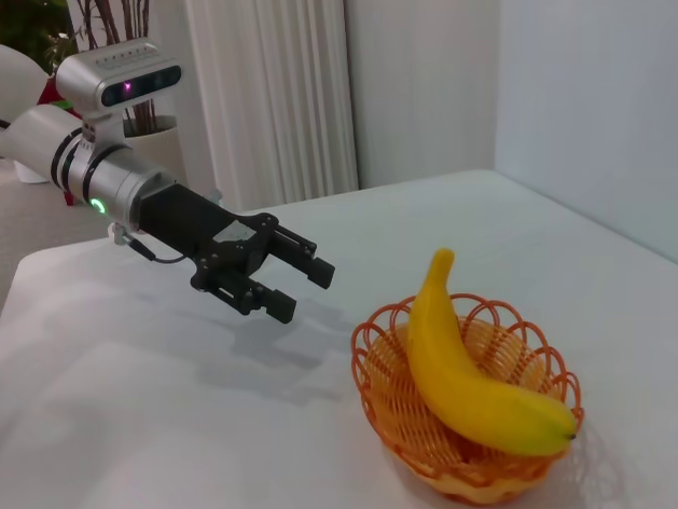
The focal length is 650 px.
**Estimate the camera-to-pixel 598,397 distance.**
43.2 centimeters

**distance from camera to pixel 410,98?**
158.7 centimeters

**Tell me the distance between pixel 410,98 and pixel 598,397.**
124.8 centimeters

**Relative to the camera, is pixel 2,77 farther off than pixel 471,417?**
yes

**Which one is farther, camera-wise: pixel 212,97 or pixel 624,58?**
pixel 212,97

